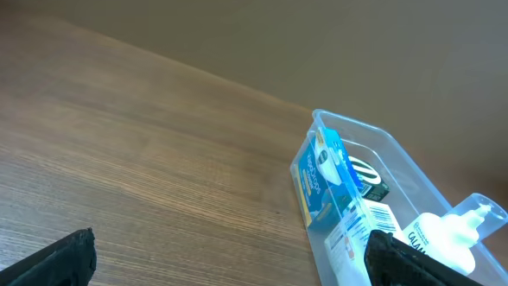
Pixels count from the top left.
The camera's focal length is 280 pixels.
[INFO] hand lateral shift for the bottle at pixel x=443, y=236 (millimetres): right: 197
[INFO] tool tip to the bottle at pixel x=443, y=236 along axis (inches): 5
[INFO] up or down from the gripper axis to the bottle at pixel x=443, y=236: down
